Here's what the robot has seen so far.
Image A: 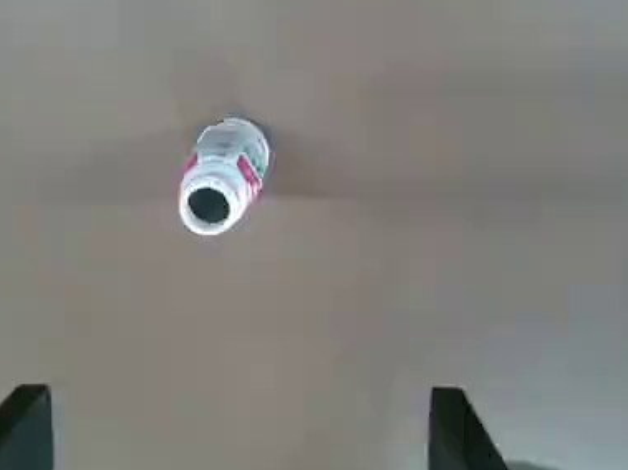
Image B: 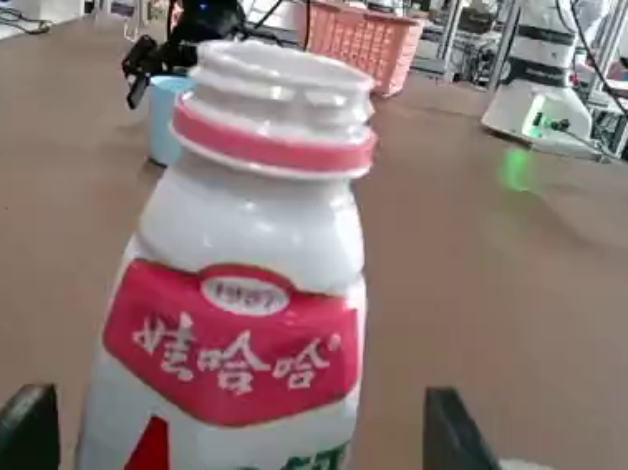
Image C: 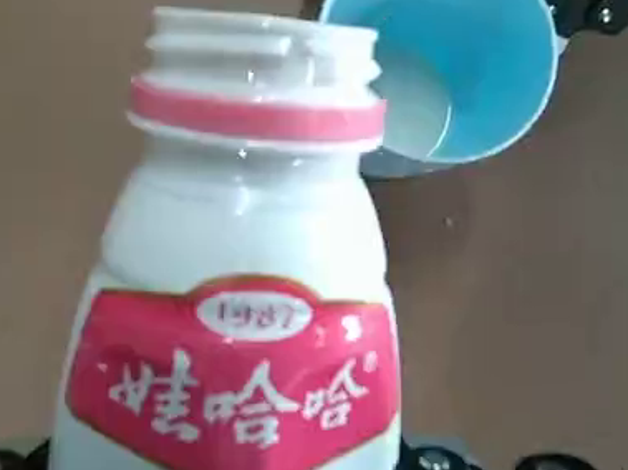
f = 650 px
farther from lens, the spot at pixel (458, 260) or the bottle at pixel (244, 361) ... spot at pixel (458, 260)
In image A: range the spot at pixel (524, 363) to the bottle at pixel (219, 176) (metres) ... 0.414
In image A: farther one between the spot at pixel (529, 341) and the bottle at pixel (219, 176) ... spot at pixel (529, 341)
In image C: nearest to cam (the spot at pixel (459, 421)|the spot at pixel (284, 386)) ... spot at pixel (284, 386)
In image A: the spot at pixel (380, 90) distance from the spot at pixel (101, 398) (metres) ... 0.428
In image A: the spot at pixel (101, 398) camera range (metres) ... 0.680
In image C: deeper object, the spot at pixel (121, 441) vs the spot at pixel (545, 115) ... spot at pixel (545, 115)
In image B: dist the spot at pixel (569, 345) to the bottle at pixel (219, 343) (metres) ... 0.423
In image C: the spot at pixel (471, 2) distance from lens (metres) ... 0.227
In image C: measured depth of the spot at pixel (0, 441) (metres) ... 0.252
